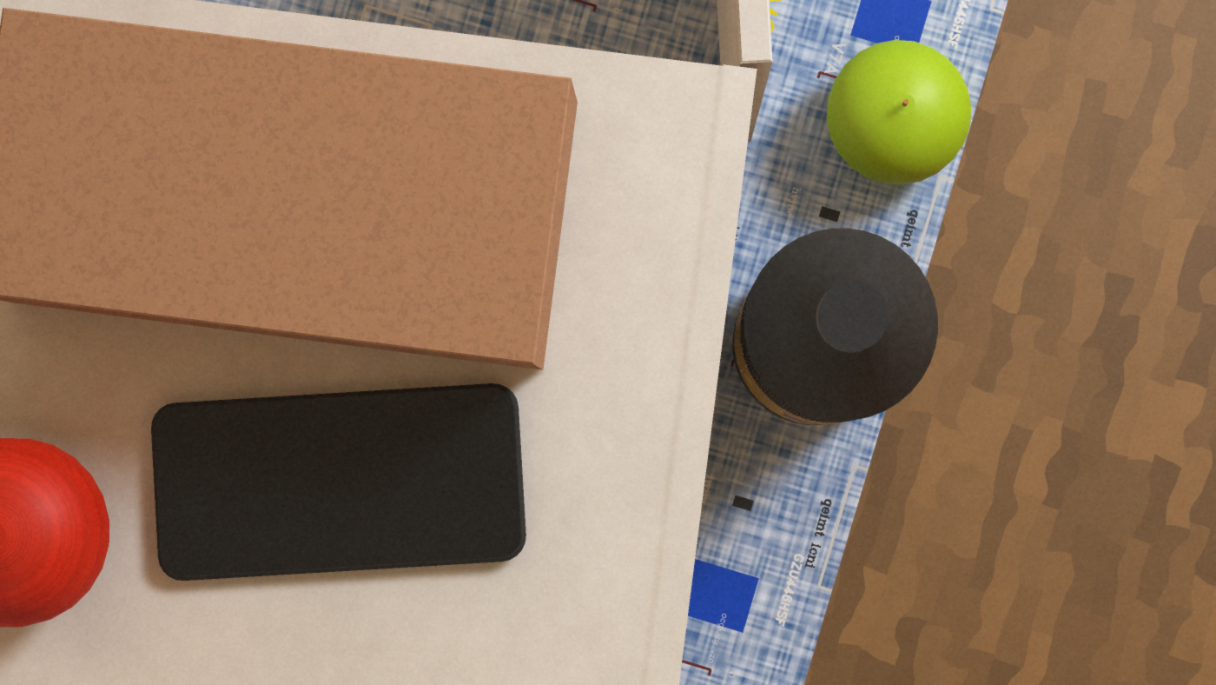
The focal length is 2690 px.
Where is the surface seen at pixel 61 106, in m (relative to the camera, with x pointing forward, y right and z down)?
(1.080, -0.220, -0.095)

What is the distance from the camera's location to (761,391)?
51.71 inches

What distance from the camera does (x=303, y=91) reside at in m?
1.079

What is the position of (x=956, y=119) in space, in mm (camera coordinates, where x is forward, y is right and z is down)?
(1399, 182, -116)

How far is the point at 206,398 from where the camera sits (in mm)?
1153

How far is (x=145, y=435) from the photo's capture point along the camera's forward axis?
1.153m

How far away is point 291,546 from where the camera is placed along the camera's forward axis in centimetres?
114.1

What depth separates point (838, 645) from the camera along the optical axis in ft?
7.234

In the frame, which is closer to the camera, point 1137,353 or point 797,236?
point 797,236

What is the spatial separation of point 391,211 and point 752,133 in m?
0.382

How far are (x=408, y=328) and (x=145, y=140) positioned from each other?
13.0 cm

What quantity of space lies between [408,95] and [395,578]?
0.212m

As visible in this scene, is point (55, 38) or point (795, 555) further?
point (795, 555)

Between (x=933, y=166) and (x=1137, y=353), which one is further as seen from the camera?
(x=1137, y=353)

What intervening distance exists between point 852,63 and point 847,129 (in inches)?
1.41

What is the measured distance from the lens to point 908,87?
4.559 feet

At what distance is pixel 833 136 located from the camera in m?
1.418
